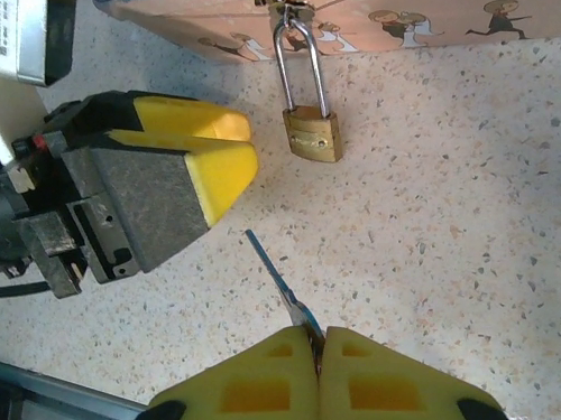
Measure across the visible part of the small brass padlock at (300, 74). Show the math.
Real span ≈ 7.4 cm
Opposite edges: (286, 10), (319, 160)
Span in pixels = √((319 - 286)² + (160 - 10)²) = 154 px
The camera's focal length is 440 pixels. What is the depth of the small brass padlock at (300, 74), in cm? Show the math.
Distance from the camera = focal length × real span / span in pixels = 440 × 7.4 / 154 = 21.1 cm
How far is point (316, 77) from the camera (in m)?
0.212
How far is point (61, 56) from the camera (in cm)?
18.1
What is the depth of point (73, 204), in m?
0.176
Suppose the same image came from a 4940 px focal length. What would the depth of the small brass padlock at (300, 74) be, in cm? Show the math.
Distance from the camera = focal length × real span / span in pixels = 4940 × 7.4 / 154 = 237.4 cm
